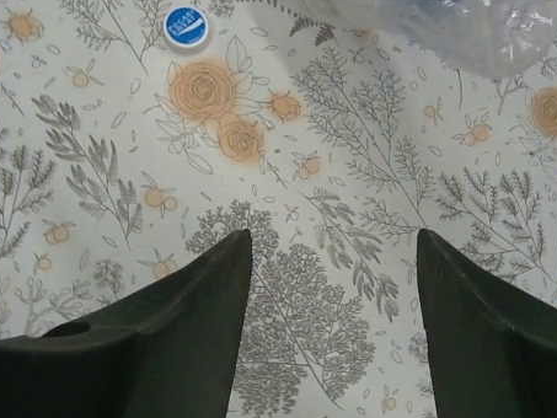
> depth from camera for the blue cap
Approx. 31.2 centimetres
> need width of the blue cap
Approx. 2.8 centimetres
